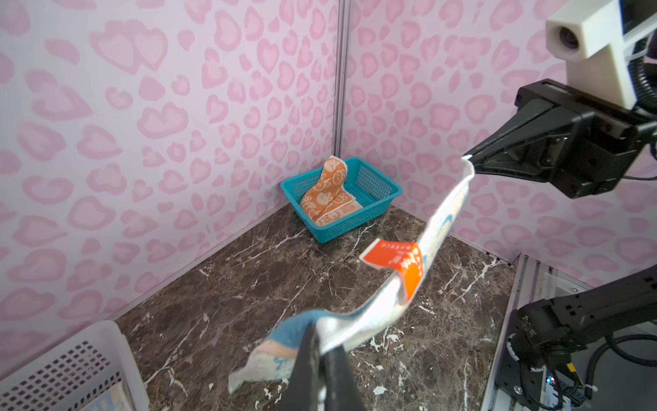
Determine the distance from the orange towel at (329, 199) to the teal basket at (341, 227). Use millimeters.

169 mm

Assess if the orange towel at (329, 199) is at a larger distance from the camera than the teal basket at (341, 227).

yes

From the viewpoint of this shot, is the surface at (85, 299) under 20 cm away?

no

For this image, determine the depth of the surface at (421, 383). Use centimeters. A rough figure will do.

47 cm

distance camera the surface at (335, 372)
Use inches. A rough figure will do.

3 in

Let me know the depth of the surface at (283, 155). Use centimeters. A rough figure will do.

81 cm

